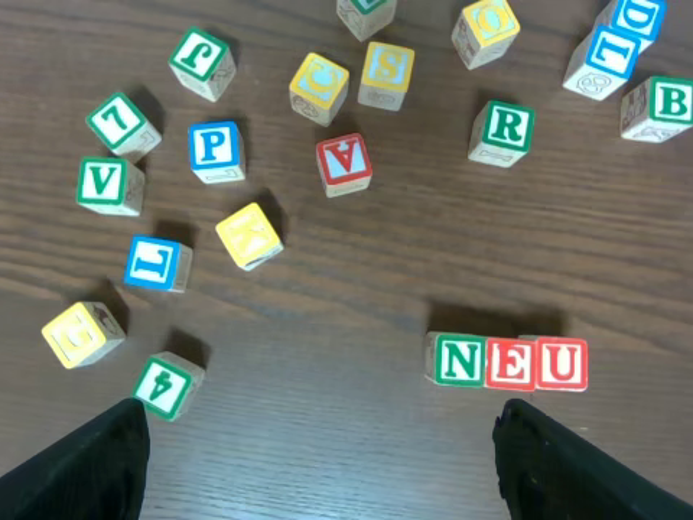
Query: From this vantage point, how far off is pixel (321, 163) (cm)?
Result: approximately 29.2 cm
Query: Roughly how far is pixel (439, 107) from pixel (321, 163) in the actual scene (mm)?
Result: approximately 100 mm
